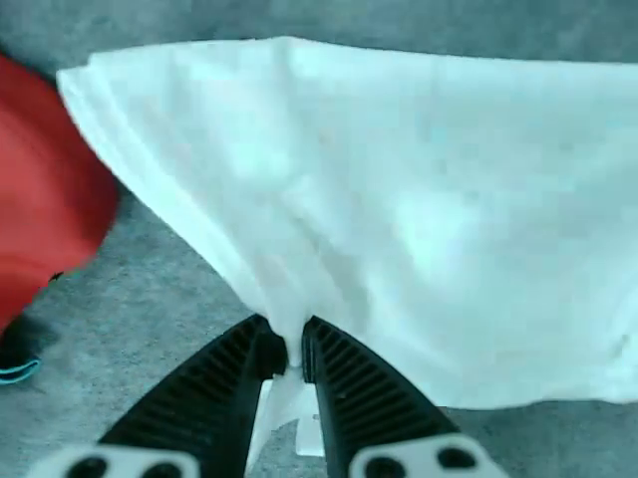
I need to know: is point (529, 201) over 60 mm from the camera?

yep

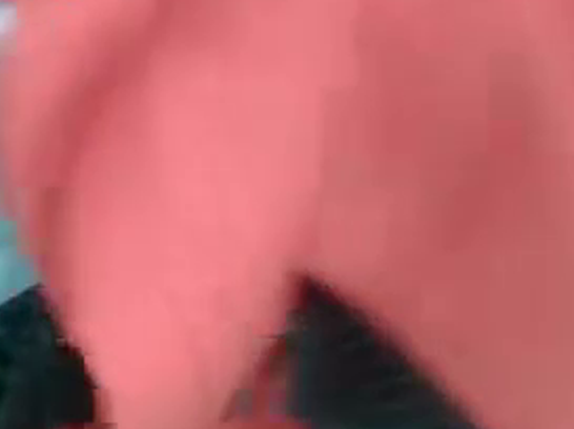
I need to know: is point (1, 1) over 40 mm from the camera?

yep

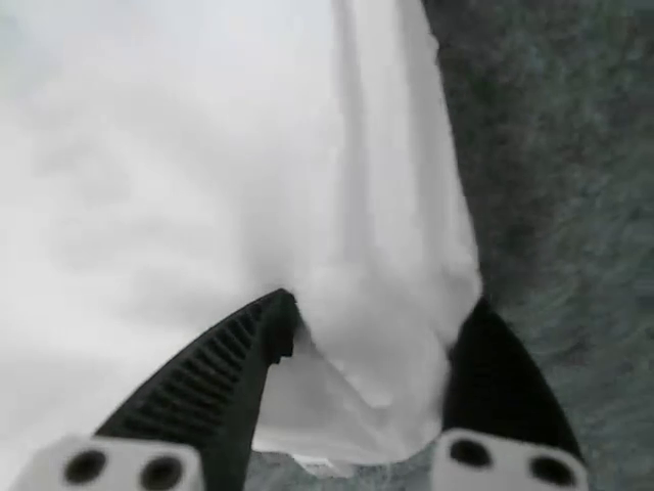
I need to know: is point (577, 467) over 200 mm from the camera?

nope

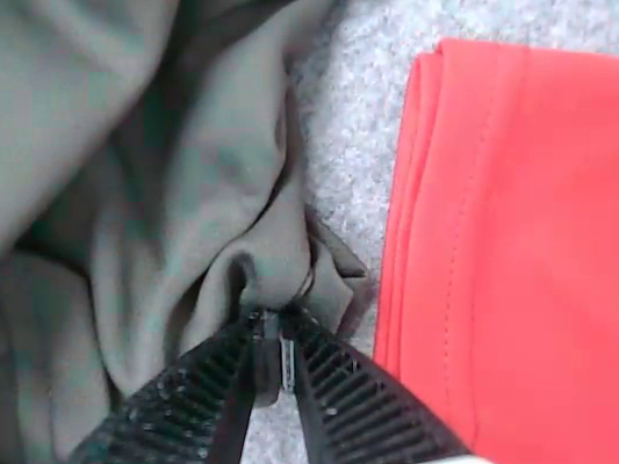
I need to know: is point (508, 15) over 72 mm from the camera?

yep

